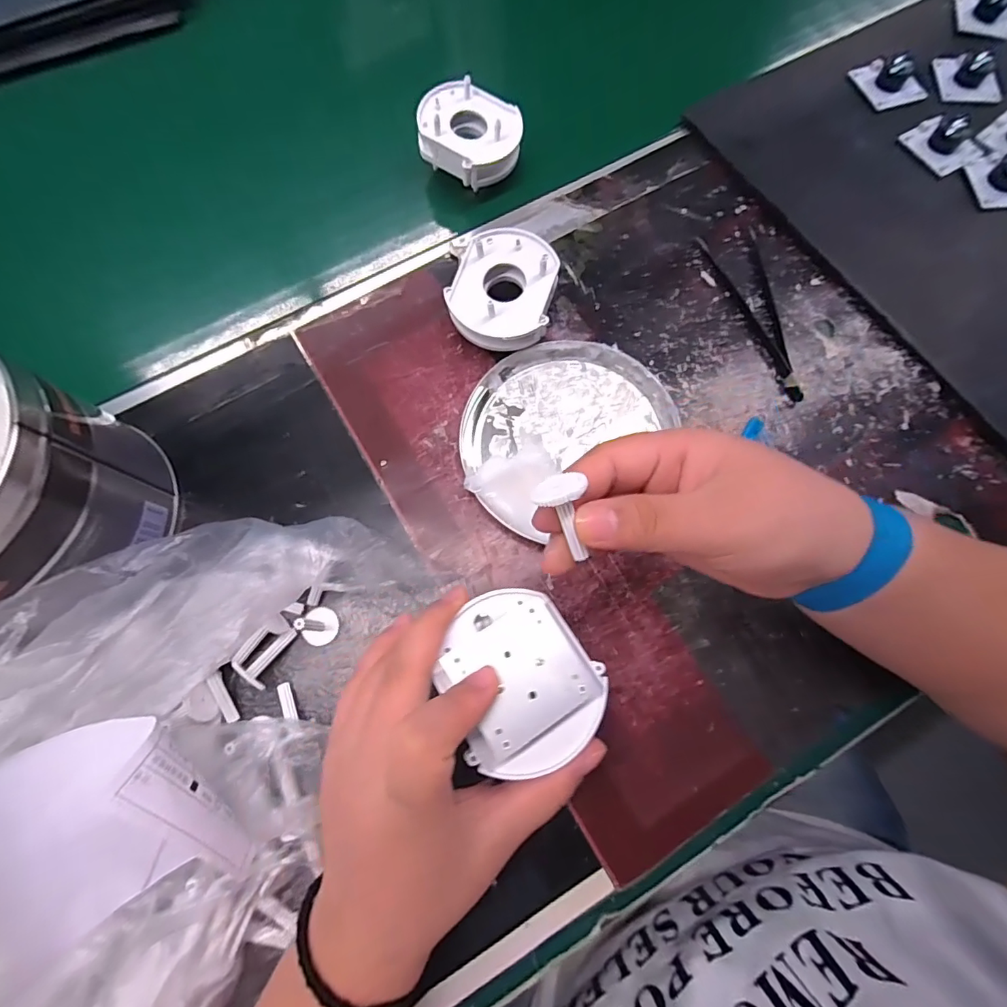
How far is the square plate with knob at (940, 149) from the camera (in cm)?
35.0
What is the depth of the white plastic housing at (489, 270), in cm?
30.8
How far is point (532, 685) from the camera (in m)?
0.18
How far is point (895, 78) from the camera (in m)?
0.36
